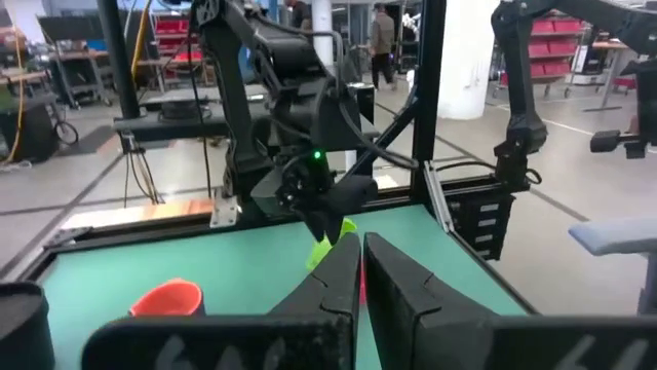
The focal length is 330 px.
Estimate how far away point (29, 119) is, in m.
3.575
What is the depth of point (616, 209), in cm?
236.3
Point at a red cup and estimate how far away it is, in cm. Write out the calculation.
Position in the image: (175, 298)
Edges: (141, 297), (202, 296)
Apparent size = sqrt((202 - 141)^2 + (297 - 296)^2) = 61 px
Physical size: about 7.8 cm
Distance from the camera = focal length * physical size / apparent size = 330 * 7.8 / 61 = 42.2 cm
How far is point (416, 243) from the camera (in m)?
0.613
